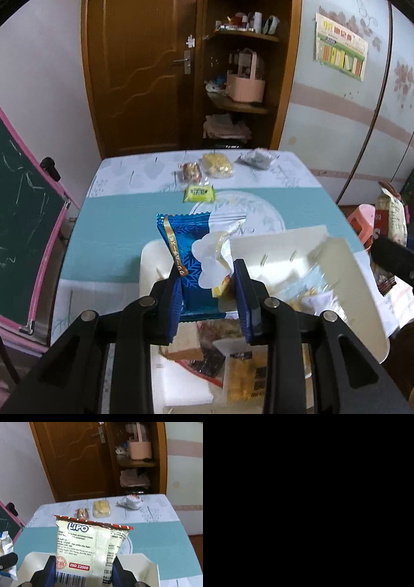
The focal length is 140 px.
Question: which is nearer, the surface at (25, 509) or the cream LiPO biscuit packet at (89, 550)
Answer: cream LiPO biscuit packet at (89, 550)

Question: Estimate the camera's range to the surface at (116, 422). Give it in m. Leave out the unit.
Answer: 1.3

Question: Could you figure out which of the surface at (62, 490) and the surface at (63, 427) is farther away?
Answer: surface at (62, 490)

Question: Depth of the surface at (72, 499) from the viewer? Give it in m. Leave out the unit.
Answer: 1.9

